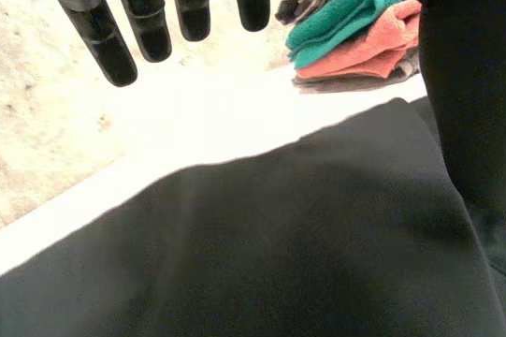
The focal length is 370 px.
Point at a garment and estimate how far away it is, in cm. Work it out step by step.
Position in the image: (374, 53)
Endpoints: (357, 37), (385, 77)
Span in the image = √((385 − 357)² + (77 − 37)²) = 49 px
Actual span ≈ 6.4 cm
Distance from the camera = focal length × actual span / span in the image = 370 × 6.4 / 49 = 48.3 cm
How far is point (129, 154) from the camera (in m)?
0.667
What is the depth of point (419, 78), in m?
0.481
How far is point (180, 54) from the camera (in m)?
0.734
